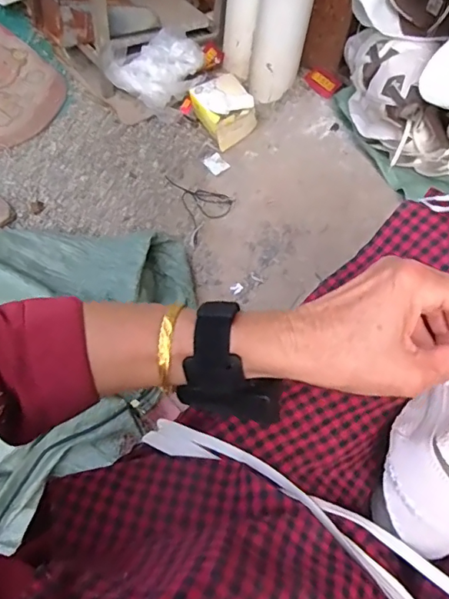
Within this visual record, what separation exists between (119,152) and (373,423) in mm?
892

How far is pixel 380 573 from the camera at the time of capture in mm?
333

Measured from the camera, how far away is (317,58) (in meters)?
1.121

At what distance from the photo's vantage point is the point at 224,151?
3.621 ft

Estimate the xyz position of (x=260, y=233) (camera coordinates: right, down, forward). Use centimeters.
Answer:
(7.1, -13.4, 97.5)

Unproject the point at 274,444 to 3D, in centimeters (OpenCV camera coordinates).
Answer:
(3.7, 10.7, 38.4)

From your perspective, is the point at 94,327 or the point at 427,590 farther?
the point at 427,590

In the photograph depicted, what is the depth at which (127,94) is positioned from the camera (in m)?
1.158

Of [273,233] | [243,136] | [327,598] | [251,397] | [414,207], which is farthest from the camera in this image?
[243,136]

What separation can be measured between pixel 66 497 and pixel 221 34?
45.91 inches

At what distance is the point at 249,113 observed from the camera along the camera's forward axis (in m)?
1.071

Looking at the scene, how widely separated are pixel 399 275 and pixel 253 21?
3.327ft

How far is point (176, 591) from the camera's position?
225mm

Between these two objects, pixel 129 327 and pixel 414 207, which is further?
pixel 414 207

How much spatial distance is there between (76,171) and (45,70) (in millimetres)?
393

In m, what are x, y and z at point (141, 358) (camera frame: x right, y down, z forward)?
(-0.049, 0.034, 0.298)

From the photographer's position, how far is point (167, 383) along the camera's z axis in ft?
1.008

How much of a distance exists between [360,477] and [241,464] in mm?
105

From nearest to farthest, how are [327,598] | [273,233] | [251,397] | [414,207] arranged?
1. [327,598]
2. [251,397]
3. [414,207]
4. [273,233]

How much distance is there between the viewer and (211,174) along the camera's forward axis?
1.075 metres

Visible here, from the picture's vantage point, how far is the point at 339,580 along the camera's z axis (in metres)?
0.293

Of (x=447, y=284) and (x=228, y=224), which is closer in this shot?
(x=447, y=284)

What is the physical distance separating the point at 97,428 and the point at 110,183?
530 mm
